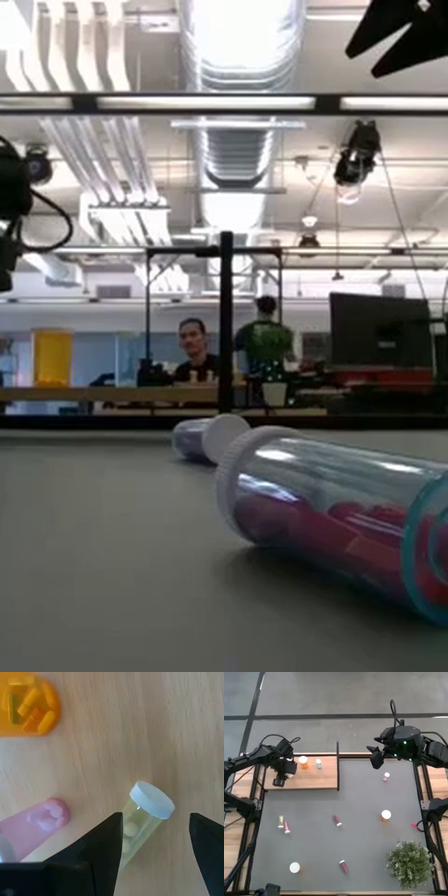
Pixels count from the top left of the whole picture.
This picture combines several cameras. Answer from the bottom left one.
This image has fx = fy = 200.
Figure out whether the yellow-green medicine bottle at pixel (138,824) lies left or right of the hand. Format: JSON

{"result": "left"}

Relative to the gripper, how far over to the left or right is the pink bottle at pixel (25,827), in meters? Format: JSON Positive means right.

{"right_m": -0.068}

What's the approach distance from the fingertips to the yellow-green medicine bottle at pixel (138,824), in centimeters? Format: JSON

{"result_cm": 1.8}

